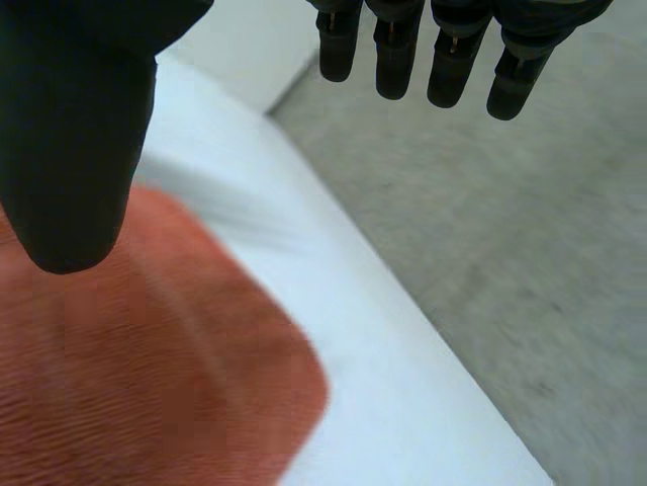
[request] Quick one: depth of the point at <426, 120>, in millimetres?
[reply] Around 738 millimetres.
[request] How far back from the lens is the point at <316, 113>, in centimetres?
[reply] Roughly 88.4 centimetres from the viewpoint.
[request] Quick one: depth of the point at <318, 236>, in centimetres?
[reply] Depth: 58.3 centimetres.
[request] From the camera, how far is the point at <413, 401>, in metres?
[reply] Estimated at 0.421 metres.
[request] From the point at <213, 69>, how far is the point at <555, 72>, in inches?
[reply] It's about 23.9 inches.
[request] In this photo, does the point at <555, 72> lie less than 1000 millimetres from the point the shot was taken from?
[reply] yes
